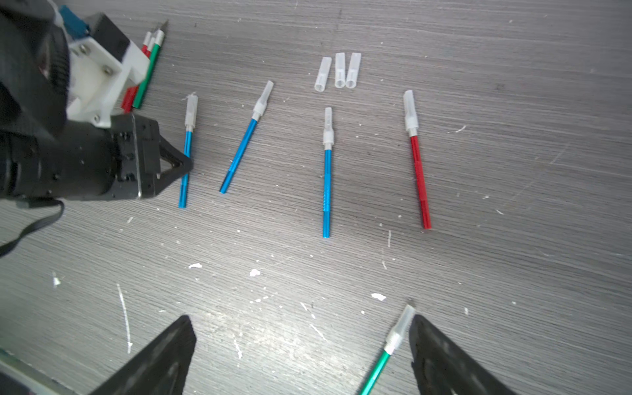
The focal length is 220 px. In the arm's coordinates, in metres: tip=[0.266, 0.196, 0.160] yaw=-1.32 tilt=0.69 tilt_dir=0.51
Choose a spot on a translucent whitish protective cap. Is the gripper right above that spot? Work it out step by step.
Translucent whitish protective cap: pixel (326, 65)
Going straight down, the gripper lands at: (334, 278)
Gap right in the picture ≈ -0.007 m
Gap up in the picture ≈ 0.240 m
Picture right, in the arm's axes = (cos(yaw), sin(yaw)) = (cos(-1.32), sin(-1.32)) = (0.248, -0.969)
Picture up, in the arm's axes = (-sin(yaw), cos(yaw)) = (0.969, 0.248)
Move = gap right * picture right + gap up * picture up = -0.007 * (0.248, -0.969) + 0.240 * (0.969, 0.248) = (0.231, 0.066) m
New position = tip + move = (0.266, 0.196) + (0.231, 0.066) = (0.497, 0.262) m
Length of the move = sqrt(0.231^2 + 0.066^2) = 0.240 m
Lined up (within 0.02 m)? 0.240 >= 0.02, so no
